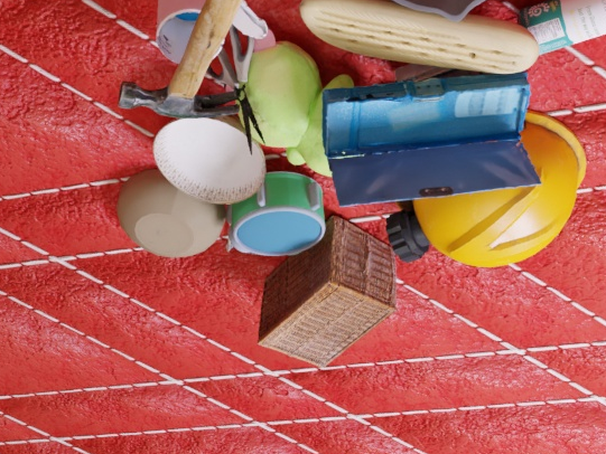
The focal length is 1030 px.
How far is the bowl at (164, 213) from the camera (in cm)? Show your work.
Opposite edges: (120, 188), (216, 242)
Real span across the line of sight ≈ 15.0 cm
Apparent span = √((216 − 120)² + (242 − 188)²) = 110 px
Distance = focal length × real span / apparent span = 1030 × 15.0 / 110 = 140.5 cm
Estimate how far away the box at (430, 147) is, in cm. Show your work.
Opposite edges: (323, 143), (525, 122)
Real span across the line of sight ≈ 22.1 cm
Apparent span = √((525 − 323)² + (143 − 122)²) = 203 px
Distance = focal length × real span / apparent span = 1030 × 22.1 / 203 = 112.1 cm
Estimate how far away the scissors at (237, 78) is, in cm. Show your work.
Opposite edges: (235, 26), (246, 136)
Real span across the line of sight ≈ 12.8 cm
Apparent span = √((246 − 235)² + (136 − 26)²) = 111 px
Distance = focal length × real span / apparent span = 1030 × 12.8 / 111 = 118.8 cm
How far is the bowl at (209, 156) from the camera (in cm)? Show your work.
Opposite edges: (154, 159), (265, 159)
Real span across the line of sight ≈ 14.0 cm
Apparent span = 265 − 154 = 111 px
Distance = focal length × real span / apparent span = 1030 × 14.0 / 111 = 129.9 cm
